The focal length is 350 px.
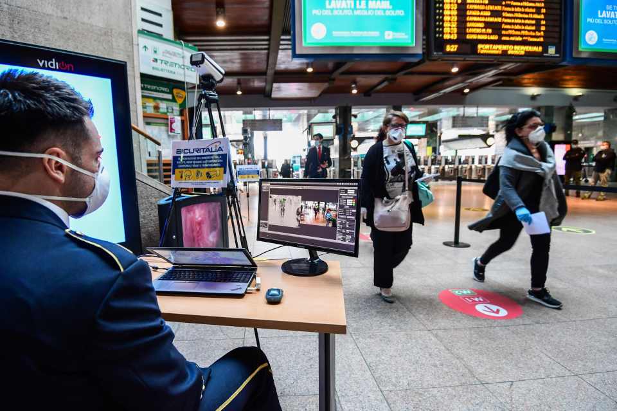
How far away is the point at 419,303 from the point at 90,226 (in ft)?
8.00

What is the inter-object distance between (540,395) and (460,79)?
7.98 metres

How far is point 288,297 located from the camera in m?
1.38

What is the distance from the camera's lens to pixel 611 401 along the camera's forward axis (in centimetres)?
171

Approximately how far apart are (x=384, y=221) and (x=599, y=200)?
34.1 feet

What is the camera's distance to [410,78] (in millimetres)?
8594

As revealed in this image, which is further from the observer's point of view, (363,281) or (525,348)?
(363,281)

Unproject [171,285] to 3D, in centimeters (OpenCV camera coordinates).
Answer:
(-59, 34, 149)

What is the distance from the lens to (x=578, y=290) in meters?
3.16

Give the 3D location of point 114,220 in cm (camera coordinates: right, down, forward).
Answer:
(-101, 8, 181)

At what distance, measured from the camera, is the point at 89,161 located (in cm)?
89

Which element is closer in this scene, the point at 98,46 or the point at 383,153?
the point at 383,153

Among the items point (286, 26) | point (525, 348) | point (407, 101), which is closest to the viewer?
point (525, 348)

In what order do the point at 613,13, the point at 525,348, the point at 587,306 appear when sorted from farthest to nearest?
1. the point at 613,13
2. the point at 587,306
3. the point at 525,348

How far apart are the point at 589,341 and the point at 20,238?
9.82ft

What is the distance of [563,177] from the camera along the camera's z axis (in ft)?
35.3

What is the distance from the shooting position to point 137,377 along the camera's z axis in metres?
0.68

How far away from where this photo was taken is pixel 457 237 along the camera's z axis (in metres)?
4.80

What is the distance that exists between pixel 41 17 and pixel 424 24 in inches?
177

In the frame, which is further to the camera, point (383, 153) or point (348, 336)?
point (383, 153)

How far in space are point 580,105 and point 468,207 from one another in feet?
23.2

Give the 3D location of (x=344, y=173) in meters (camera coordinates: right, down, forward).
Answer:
(1.15, -1.04, 11.19)

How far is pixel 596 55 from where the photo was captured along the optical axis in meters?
3.86
